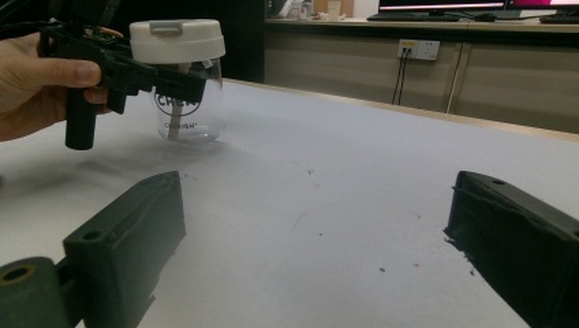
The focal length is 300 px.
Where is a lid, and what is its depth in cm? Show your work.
Location: (167, 41)
Edges: (132, 43), (223, 40)
Apparent size = sqrt((223 - 132)^2 + (43 - 40)^2) = 91 px
Actual size ≈ 7.7 cm
Depth = focal length * actual size / apparent size = 300 * 7.7 / 91 = 25.4 cm
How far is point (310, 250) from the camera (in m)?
0.19
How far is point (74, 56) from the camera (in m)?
0.23
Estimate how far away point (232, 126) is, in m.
0.39
